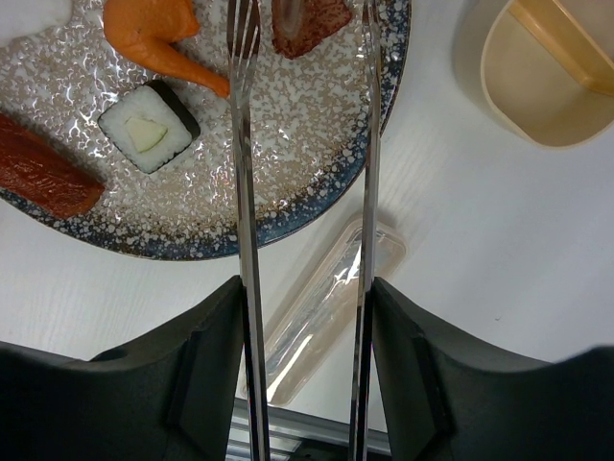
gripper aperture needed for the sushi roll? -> Approximately 4.4 cm.
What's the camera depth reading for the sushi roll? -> Approximately 20.8 cm.
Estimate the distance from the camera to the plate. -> Approximately 21.2 cm.
